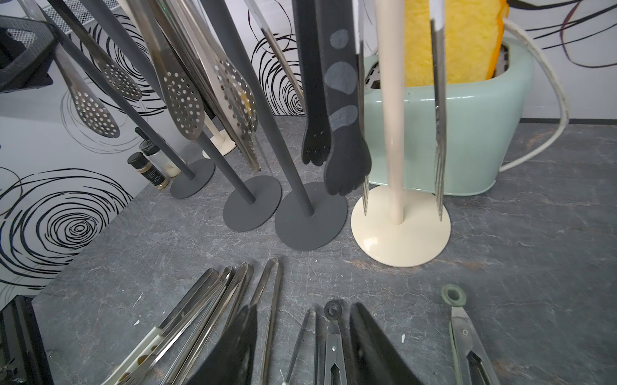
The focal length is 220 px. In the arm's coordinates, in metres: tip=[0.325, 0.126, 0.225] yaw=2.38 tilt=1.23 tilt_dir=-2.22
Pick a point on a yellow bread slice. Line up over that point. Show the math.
Yellow bread slice: pixel (474, 23)
Where the gripper would land: (362, 371)
Error right in the picture ≈ 0.177 m
Error up in the picture ≈ 0.233 m
Picture right, in the arm's axes = (cos(yaw), sin(yaw)) = (cos(2.38), sin(2.38)) = (-0.724, 0.690)
Picture up, in the arm's axes = (-sin(yaw), cos(yaw)) = (-0.690, -0.724)
Move = error right × picture right + error up × picture up = 0.177 × (-0.724, 0.690) + 0.233 × (-0.690, -0.724) = (-0.289, -0.047) m
New position = tip + move = (0.325, 0.126) + (-0.289, -0.047) = (0.036, 0.079) m
Length of the move = √((-0.289)² + (-0.047)²) = 0.293 m
Lined up to begin with (within 0.02 m)? 0.293 ≥ 0.02, so no
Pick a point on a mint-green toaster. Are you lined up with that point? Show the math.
Mint-green toaster: pixel (485, 105)
Where the gripper would land: (362, 371)
Error right in the picture ≈ 0.178 m
Error up in the picture ≈ 0.185 m
Picture right, in the arm's axes = (cos(yaw), sin(yaw)) = (cos(2.38), sin(2.38)) = (-0.724, 0.690)
Picture up, in the arm's axes = (-sin(yaw), cos(yaw)) = (-0.690, -0.724)
Move = error right × picture right + error up × picture up = 0.178 × (-0.724, 0.690) + 0.185 × (-0.690, -0.724) = (-0.257, -0.011) m
New position = tip + move = (0.325, 0.126) + (-0.257, -0.011) = (0.068, 0.115) m
Length of the move = √((-0.257)² + (-0.011)²) = 0.257 m
Lined up (within 0.02 m)? 0.257 ≥ 0.02, so no
